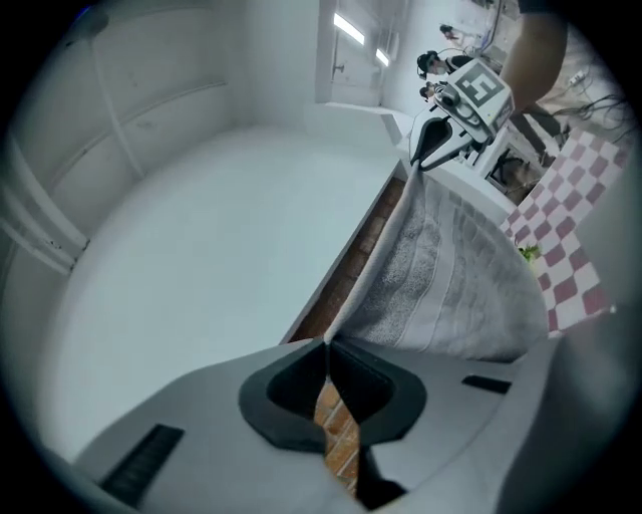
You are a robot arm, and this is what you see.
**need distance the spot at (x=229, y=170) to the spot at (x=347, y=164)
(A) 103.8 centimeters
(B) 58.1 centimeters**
(B)

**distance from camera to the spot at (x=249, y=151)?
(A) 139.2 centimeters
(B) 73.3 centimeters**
(B)

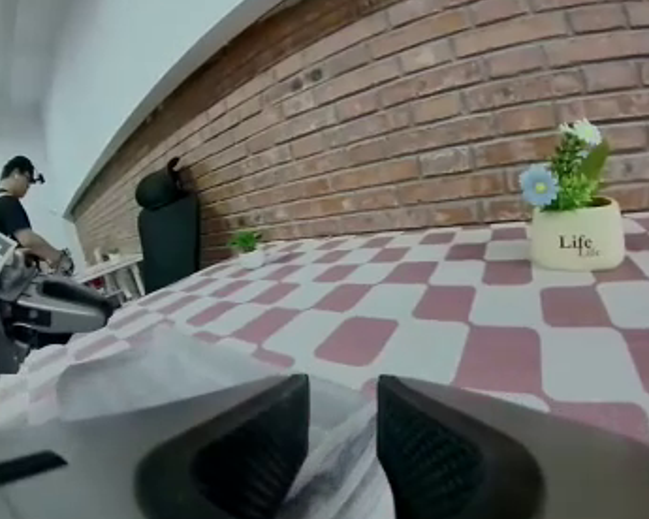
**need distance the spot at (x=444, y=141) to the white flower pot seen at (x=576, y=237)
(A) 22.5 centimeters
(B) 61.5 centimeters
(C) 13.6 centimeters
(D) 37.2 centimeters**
(D)

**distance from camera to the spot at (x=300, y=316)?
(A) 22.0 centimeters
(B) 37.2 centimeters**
(B)

